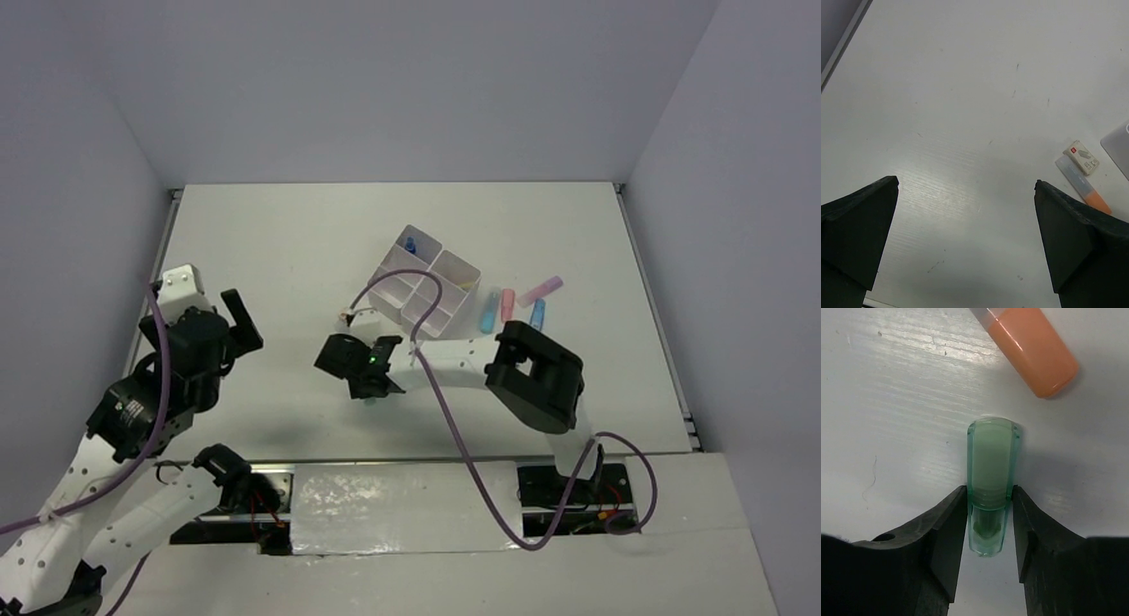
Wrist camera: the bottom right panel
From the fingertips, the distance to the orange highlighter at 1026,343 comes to 83 millimeters.
